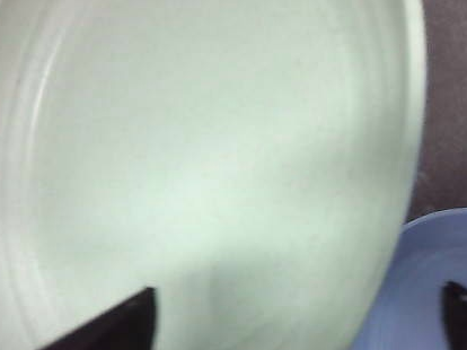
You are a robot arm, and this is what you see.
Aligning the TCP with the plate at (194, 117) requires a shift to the left.
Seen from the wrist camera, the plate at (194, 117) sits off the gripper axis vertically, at 0.04m up.
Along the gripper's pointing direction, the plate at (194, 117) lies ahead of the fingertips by 0.05m.
